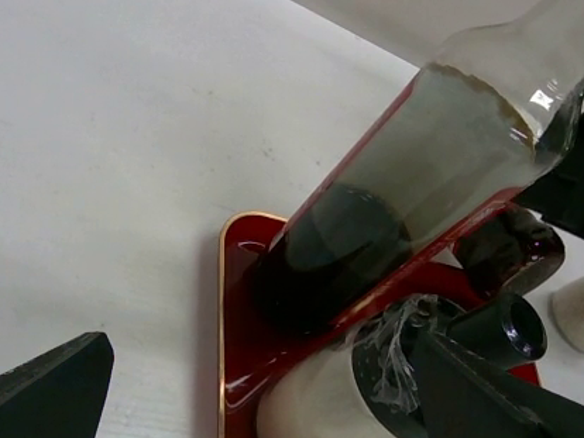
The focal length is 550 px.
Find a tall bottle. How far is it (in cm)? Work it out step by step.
Position in the image: (487, 117)
Edges: (429, 64), (547, 168)
Size in pixels = √((547 − 429)² + (168 − 64)²) = 157 px
Real size ≈ 6.0 cm
Depth = focal length × real size / size in pixels = 550 × 6.0 / 157 = 21.0 cm
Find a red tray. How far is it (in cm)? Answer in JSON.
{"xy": [257, 354], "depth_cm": 30.0}
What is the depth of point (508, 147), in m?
0.194
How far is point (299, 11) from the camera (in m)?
0.508
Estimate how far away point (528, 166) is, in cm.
19.9
